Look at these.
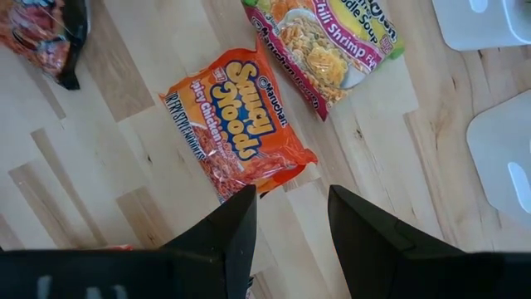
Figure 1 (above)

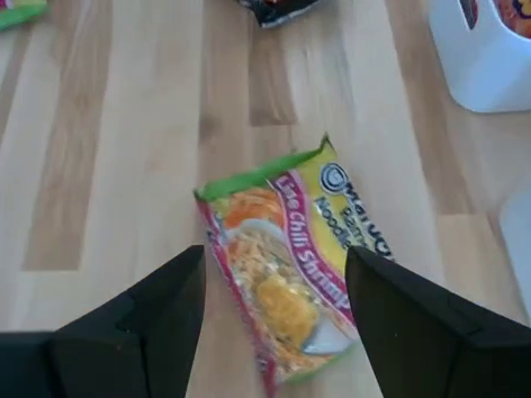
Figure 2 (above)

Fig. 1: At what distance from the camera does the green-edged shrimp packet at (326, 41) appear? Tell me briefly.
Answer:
Approximately 24.1 cm.
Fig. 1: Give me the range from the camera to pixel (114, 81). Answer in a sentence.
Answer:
It's about 27.7 cm away.
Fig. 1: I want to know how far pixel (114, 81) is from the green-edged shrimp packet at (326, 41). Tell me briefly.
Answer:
21.7 cm
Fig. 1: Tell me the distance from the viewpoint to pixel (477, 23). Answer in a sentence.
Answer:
It's roughly 23.3 cm from the lens.
